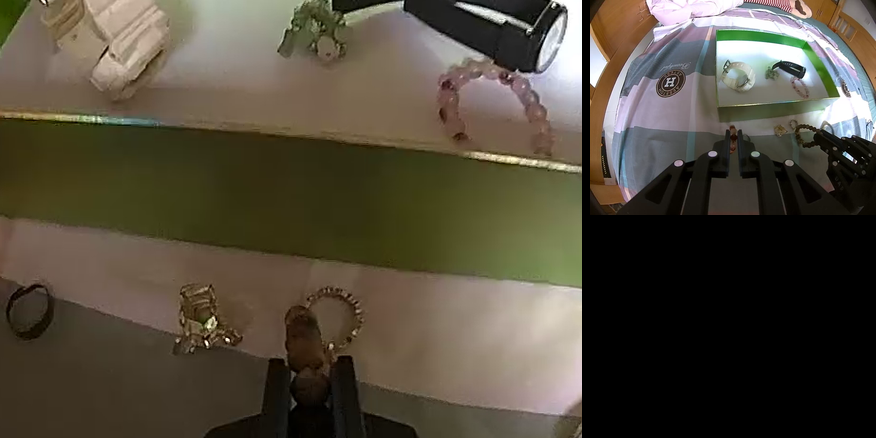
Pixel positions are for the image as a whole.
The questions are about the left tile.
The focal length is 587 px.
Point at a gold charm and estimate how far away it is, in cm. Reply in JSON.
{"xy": [206, 318], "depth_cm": 19.9}
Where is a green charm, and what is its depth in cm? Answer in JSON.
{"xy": [315, 36], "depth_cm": 25.0}
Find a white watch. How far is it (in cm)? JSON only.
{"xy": [112, 36], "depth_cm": 20.5}
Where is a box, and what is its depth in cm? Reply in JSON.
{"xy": [321, 199], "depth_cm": 17.0}
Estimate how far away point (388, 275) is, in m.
0.205
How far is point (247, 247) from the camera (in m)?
0.209
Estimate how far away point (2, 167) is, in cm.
18.3
